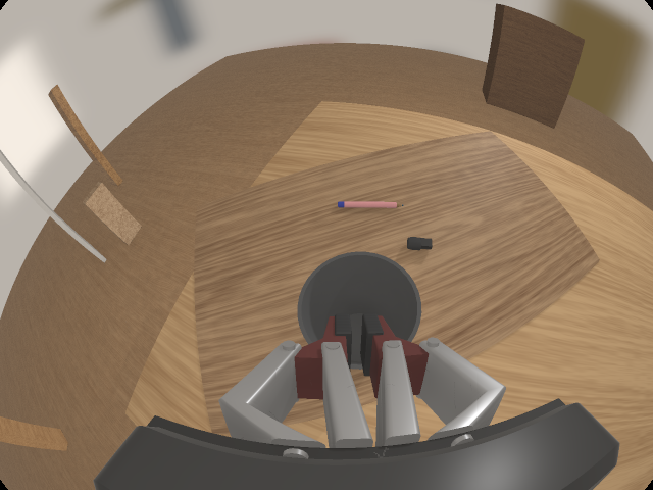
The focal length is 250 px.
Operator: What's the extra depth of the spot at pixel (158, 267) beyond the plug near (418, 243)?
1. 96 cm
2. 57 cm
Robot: 1. 96 cm
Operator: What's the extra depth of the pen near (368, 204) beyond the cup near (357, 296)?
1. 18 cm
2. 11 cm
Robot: 2. 11 cm
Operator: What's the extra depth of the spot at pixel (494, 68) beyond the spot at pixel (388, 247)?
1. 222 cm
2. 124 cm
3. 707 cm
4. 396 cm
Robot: 2. 124 cm
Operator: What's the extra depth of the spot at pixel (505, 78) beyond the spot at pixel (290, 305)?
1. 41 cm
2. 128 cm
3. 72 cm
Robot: 2. 128 cm
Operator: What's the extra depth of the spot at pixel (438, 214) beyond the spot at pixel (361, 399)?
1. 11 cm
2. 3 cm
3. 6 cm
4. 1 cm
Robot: 1. 11 cm
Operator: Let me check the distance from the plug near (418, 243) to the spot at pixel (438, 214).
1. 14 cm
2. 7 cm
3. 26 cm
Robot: 2. 7 cm
